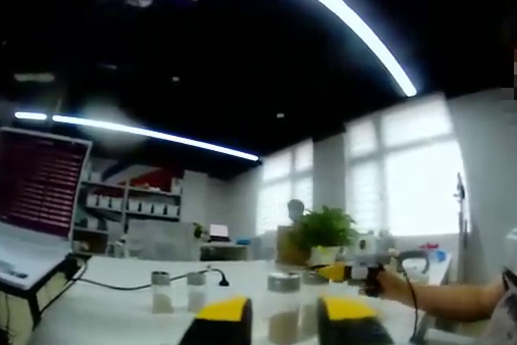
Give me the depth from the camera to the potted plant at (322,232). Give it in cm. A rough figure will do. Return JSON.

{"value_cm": 119}

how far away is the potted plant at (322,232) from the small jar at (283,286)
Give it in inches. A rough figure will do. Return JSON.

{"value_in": 35}

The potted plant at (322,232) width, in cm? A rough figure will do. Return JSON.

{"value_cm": 32}

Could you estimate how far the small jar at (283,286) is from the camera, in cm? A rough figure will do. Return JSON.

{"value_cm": 32}

